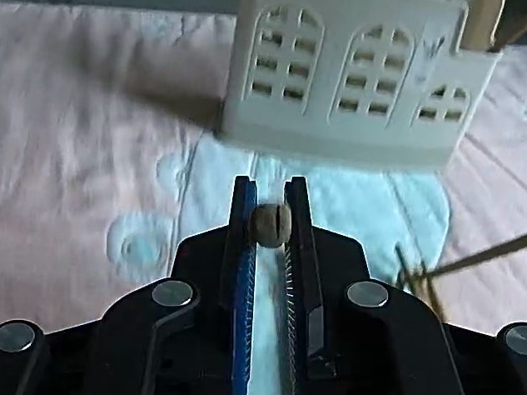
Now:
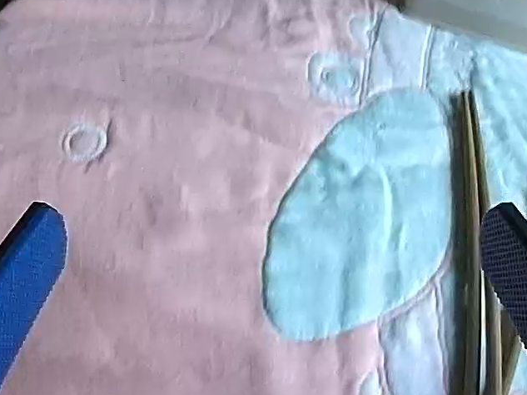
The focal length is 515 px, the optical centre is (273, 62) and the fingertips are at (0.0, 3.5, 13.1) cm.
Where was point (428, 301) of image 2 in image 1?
out of view
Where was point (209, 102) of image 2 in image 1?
out of view
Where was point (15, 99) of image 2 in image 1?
out of view
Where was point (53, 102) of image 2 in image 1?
out of view
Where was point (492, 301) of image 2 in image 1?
out of view
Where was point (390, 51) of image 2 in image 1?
[203, 199]
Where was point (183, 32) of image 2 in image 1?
out of view
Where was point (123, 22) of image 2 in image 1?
out of view
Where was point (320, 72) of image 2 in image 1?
[121, 244]
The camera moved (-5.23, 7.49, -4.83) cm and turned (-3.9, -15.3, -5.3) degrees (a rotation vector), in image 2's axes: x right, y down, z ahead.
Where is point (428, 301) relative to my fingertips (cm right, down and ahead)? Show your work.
Match in image 1: out of view, so can't triangulate
Estimated depth ≈ 21.8 cm
Right of the camera ≈ 7.4 cm
Down from the camera ≈ 11.4 cm
Offset = (right, down, depth) − fingertips = (7.4, 11.4, 21.8) − (0.0, 3.5, 13.1) = (7.4, 7.9, 8.7) cm
Would closing now pinch that exact spot? no
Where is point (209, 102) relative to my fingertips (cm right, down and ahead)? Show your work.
Match in image 1: out of view, so can't triangulate
Estimated depth ≈ 30.9 cm
Right of the camera = (x − centre x) × depth / focal length = (209 − 273) × 30.9 / 515 = -3.8 cm
Down from the camera = (y − centre y) × depth / focal length = (102 − 62) × 30.9 / 515 = 2.4 cm
Offset = (right, down, depth) − fingertips = (-3.8, 2.4, 30.9) − (0.0, 3.5, 13.1) = (-3.8, -1.1, 17.8) cm
Would closing now pinch that exact spot? no
